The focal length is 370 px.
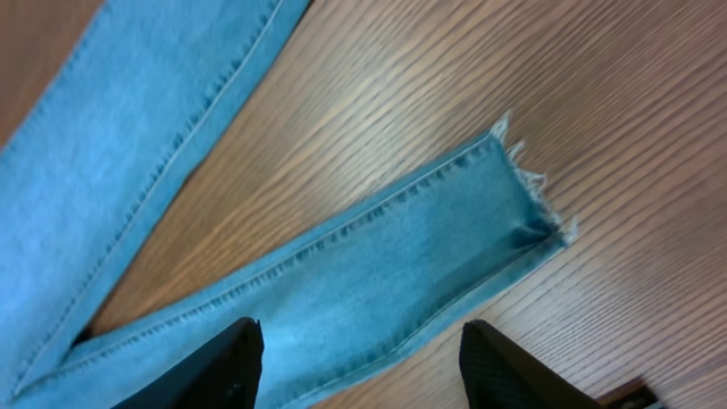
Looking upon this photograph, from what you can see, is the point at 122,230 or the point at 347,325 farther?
the point at 122,230

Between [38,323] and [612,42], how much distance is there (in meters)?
0.673

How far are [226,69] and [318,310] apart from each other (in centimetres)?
24.7

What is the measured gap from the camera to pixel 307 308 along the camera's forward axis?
37.4 centimetres

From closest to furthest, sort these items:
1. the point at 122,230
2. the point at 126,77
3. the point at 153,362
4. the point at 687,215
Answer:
the point at 687,215, the point at 126,77, the point at 122,230, the point at 153,362

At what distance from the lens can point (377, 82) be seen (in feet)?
1.027

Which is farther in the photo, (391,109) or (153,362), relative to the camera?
(153,362)

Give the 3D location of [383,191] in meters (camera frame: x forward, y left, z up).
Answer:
(0.333, -0.021, 0.010)

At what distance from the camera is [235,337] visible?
0.079 meters

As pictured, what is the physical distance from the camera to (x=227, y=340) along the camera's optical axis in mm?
77

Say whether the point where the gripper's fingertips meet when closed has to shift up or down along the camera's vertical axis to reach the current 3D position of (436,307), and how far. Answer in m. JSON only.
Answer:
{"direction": "down", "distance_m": 0.064}

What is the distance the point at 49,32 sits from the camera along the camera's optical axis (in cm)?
36.3

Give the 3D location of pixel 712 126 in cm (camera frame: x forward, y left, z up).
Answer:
(27.3, -26.3, 5.7)

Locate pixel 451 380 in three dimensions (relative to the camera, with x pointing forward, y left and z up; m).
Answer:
(0.360, -0.090, -0.174)

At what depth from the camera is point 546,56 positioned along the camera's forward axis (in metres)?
0.284

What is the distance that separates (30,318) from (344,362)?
40.2cm

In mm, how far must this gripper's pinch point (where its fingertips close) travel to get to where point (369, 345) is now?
296

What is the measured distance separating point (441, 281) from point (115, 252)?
35.3 centimetres

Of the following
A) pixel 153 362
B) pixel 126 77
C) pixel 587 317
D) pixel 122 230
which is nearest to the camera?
pixel 587 317

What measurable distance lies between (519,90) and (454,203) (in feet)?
0.346

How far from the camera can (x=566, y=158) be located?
29.7 centimetres

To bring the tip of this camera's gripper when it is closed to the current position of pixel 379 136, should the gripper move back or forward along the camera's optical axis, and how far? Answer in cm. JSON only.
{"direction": "forward", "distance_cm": 22.8}

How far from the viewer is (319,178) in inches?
13.46

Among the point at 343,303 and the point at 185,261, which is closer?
the point at 343,303

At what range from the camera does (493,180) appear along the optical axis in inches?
12.28

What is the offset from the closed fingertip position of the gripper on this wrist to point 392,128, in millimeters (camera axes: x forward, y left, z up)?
(224, -28, 99)

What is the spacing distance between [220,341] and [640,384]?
0.396 meters
